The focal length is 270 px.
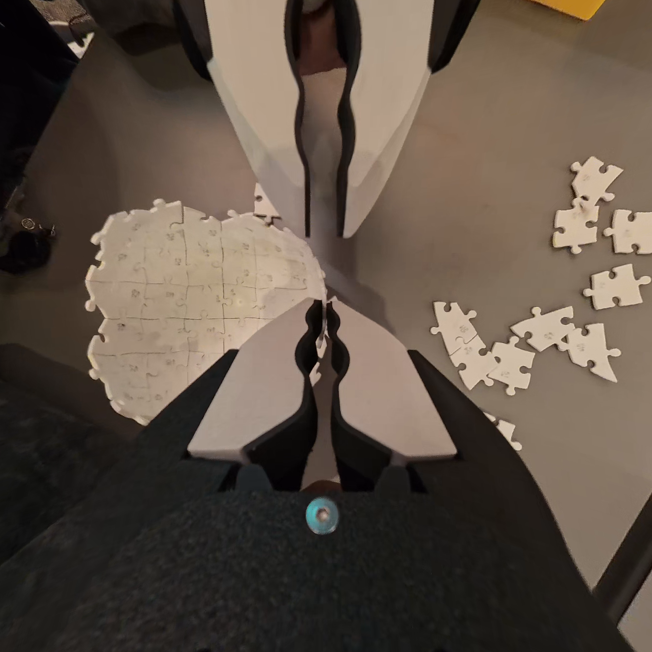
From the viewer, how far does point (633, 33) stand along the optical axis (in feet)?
0.65

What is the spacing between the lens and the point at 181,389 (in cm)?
18.3

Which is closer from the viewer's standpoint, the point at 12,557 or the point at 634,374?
the point at 12,557

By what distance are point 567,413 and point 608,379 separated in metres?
0.04

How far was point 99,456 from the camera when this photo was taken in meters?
0.22

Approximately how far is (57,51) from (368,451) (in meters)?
0.62

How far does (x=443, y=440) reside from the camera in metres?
0.07

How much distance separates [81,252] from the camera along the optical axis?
25.0cm

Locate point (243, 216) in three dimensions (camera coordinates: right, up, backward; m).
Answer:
(-0.049, 0.066, -0.164)

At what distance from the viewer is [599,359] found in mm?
191

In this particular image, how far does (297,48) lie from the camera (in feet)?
0.32

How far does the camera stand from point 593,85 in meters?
0.20

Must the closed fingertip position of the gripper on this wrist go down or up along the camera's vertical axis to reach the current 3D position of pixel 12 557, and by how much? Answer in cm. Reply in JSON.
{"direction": "down", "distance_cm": 13.1}

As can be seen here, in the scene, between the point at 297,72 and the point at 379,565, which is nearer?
the point at 379,565

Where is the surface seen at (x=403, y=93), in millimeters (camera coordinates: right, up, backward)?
(24, 73, -86)

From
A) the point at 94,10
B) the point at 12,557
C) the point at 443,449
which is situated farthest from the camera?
the point at 94,10

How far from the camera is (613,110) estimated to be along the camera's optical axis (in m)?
0.20

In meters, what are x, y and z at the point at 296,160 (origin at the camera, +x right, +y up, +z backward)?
(-0.010, 0.054, -0.090)

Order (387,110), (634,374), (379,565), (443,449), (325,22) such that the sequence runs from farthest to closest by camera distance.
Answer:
(634,374)
(325,22)
(387,110)
(443,449)
(379,565)

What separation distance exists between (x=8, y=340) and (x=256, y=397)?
12.99 inches

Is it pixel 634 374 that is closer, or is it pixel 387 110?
pixel 387 110

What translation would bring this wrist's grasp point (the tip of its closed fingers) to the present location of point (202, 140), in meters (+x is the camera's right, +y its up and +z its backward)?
(-0.108, 0.152, -0.096)

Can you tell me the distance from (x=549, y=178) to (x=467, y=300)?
0.349ft

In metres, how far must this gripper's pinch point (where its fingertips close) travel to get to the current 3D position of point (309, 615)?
0.12

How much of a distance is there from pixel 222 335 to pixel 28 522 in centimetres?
15.0

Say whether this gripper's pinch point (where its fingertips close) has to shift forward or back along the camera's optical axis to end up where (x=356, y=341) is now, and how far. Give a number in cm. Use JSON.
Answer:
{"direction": "back", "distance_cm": 4.4}

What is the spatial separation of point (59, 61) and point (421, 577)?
0.63m
